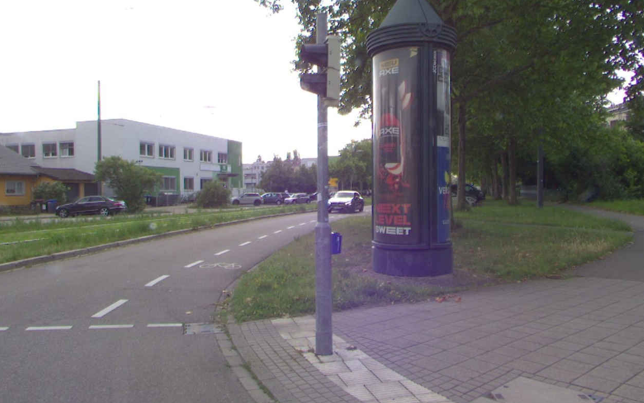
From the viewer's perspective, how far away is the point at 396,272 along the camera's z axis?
9.23 metres

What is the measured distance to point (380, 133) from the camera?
9.53 meters

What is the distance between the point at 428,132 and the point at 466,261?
140 inches

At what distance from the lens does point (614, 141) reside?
1323 inches

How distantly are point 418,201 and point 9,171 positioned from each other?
45059 millimetres

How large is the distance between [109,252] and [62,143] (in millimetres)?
52136

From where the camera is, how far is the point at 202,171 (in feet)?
231

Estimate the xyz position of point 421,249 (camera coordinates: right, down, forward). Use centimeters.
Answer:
(177, 83, 910)

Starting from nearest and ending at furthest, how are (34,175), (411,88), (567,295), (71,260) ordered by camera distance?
(567,295) → (411,88) → (71,260) → (34,175)

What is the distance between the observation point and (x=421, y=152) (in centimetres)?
909

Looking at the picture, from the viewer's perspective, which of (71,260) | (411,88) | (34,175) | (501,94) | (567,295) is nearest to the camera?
(567,295)

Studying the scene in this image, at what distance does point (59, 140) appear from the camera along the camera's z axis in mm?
57386

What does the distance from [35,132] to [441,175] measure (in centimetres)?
6118

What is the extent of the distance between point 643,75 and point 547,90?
24.8 ft

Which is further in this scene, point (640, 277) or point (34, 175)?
point (34, 175)

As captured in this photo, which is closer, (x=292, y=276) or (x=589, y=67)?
(x=292, y=276)

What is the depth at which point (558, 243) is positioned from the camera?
14147 mm

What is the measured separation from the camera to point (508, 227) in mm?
18121

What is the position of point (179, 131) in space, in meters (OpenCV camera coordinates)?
(-18.49, -8.73, 65.00)

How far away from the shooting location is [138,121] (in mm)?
57033

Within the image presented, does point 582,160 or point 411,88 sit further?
point 582,160

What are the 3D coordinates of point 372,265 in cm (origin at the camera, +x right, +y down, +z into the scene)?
(105, 127, 1059)

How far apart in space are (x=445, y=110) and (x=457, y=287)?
3.08 m
